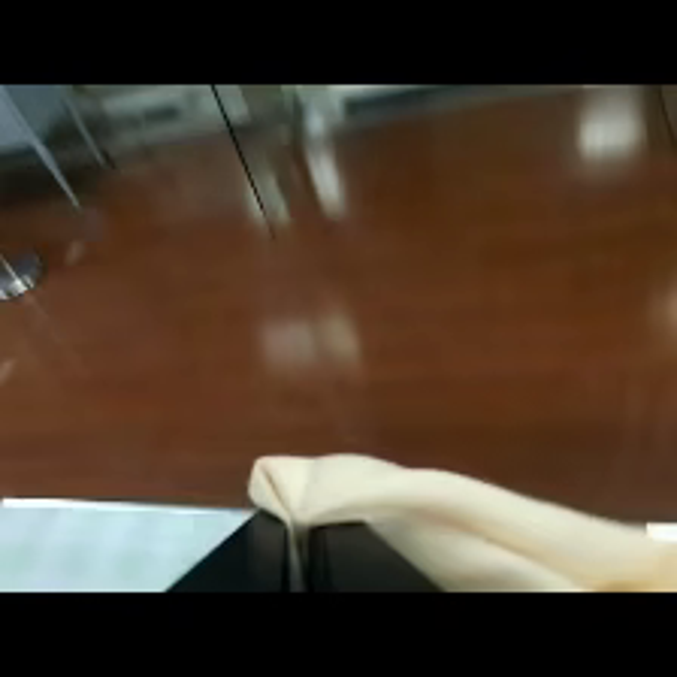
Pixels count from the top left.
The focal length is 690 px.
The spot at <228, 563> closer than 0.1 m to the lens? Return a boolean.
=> False
